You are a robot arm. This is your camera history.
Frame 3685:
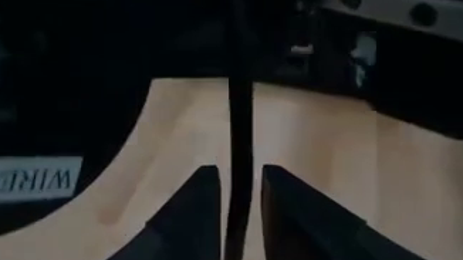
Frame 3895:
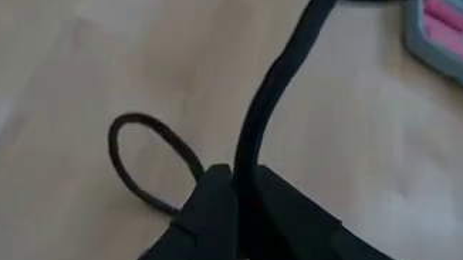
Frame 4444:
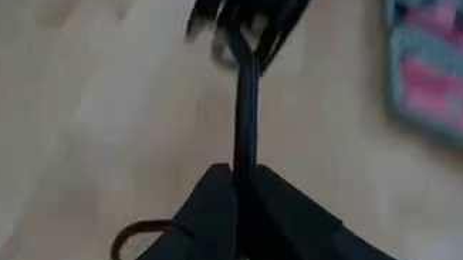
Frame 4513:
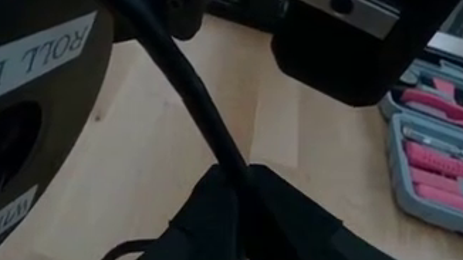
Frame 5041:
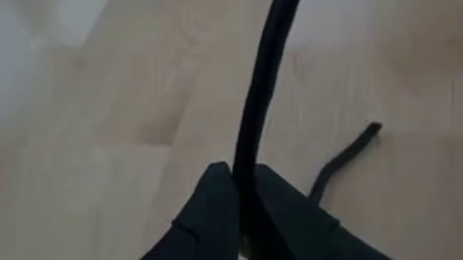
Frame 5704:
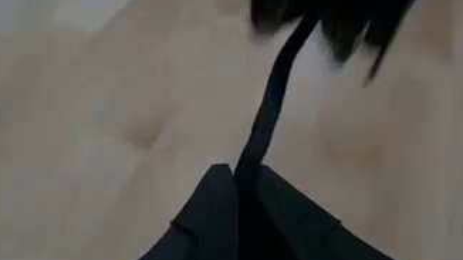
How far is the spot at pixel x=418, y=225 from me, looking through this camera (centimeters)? Approximately 26.7 cm.
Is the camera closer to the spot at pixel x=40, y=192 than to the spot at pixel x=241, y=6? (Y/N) Y.
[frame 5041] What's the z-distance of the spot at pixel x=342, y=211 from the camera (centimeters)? Approximately 17.7 cm.
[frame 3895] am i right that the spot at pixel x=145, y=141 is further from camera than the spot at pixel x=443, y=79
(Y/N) N.
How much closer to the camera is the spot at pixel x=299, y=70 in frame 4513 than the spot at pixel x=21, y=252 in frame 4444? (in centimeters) 11.3 cm.
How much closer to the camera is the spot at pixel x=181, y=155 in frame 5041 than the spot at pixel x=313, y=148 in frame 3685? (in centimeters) 28.6 cm.
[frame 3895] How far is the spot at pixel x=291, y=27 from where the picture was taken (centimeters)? Approximately 36.7 cm.
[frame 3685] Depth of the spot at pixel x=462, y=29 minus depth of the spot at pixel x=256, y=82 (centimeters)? Approximately -48.0 cm.
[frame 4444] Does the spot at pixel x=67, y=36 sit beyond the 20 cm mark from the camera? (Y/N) Y.
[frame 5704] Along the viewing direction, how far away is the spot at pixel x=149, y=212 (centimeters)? Approximately 24.4 cm.
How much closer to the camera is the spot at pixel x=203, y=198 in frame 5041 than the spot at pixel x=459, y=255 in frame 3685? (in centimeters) 30.9 cm.
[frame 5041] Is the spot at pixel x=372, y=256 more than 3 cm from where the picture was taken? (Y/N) Y.
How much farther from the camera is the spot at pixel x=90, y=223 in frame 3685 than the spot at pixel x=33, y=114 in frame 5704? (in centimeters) 11.3 cm.
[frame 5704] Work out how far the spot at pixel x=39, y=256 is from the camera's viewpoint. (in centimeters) Approximately 21.8 cm.
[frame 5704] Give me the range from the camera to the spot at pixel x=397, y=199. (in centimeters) Approximately 27.7 cm.
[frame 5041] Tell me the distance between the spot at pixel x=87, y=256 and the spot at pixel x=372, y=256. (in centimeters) Approximately 14.6 cm.
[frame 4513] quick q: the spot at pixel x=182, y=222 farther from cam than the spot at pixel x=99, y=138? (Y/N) N.
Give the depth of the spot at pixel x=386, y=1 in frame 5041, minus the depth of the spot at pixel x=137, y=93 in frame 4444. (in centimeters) -11.1 cm.
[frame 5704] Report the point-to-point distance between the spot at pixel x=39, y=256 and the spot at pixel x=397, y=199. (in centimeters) Approximately 19.7 cm.
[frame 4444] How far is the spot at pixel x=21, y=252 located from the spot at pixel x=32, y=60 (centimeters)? Approximately 15.2 cm.
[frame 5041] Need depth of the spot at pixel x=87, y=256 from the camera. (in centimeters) Approximately 18.6 cm.
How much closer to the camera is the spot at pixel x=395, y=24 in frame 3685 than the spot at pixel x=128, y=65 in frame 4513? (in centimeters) 30.7 cm.
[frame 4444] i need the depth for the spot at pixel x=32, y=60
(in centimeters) Approximately 34.2 cm.
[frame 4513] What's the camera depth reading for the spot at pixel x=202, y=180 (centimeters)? Approximately 9.4 cm.
